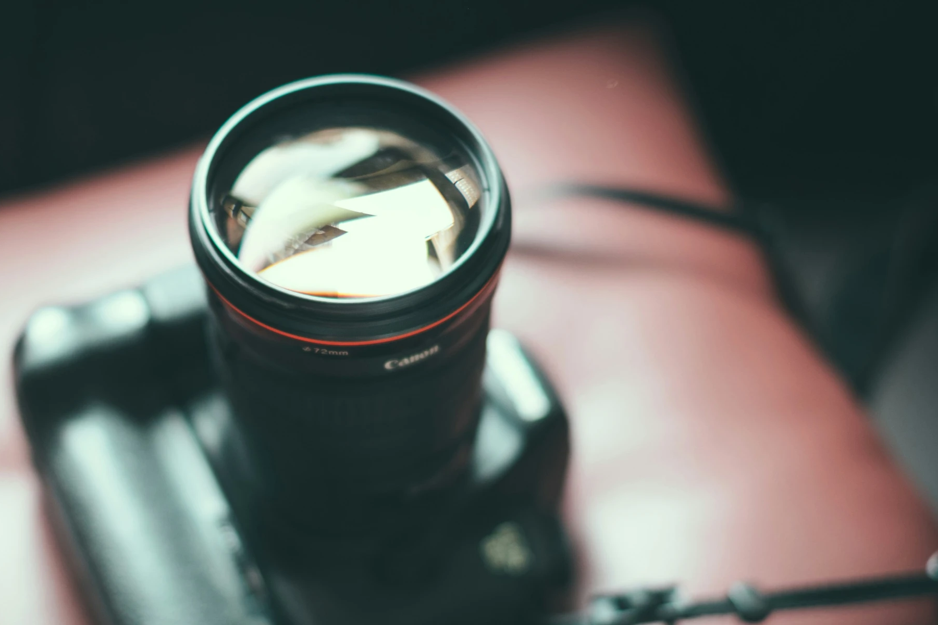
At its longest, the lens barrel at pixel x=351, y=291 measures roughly 12 centimetres.
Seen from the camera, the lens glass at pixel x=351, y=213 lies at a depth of 38 centimetres.
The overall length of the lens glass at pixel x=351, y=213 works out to 7 centimetres.
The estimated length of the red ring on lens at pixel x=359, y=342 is 7 centimetres.
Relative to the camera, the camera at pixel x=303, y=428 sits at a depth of 38 centimetres.
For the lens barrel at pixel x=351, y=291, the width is 8 centimetres.
